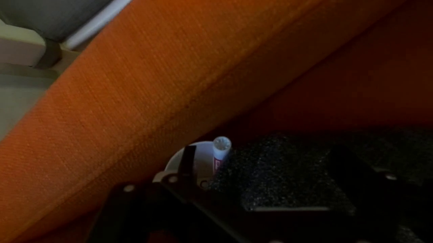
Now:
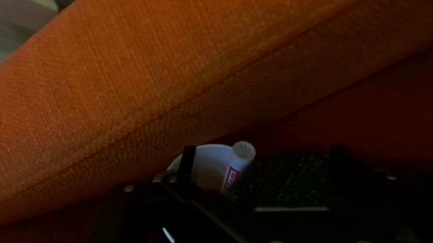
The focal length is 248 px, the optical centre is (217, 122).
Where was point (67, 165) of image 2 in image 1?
[91, 180]
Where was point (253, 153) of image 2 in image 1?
[229, 144]
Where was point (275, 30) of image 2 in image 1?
[214, 69]
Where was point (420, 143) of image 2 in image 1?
[366, 111]
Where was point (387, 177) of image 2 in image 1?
on the gripper
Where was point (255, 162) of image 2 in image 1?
[232, 151]
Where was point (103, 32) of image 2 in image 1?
[99, 85]
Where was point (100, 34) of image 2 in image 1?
[97, 86]
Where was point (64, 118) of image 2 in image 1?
[83, 148]
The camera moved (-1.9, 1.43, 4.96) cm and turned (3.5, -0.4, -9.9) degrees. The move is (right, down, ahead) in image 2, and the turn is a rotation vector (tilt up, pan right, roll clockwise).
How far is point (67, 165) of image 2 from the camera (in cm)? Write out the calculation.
In image 1: (91, 180)
Lens distortion: small
Without the rotation = (91, 180) rotated by (-3.5, 0.4, 9.9) degrees = (82, 173)
Shift in x = 82 - 67 = 15 px
Pixels from centre = 82 - 217 = -135 px
Depth = (focal length * move right - pixels from centre * move ahead) / shift = (248 * (-1.9) - (-135) * 4.96) / 15 = (-471.2 - (-669.6)) / 15 = 198.4 / 15 = 13.2 cm
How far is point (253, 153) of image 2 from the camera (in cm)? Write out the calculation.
In image 1: (229, 144)
Lens distortion: small
Without the rotation = (229, 144) rotated by (-3.5, 0.4, 9.9) degrees = (226, 161)
Shift in x = 226 - 253 = -27 px
Pixels from centre = 226 - 217 = 9 px
Depth = (focal length * move right - pixels from centre * move ahead) / shift = (248 * (-1.9) - 9 * 4.96) / (-27) = (-471.2 - 44.64) / (-27) = -515.84 / (-27) = 19.1 cm
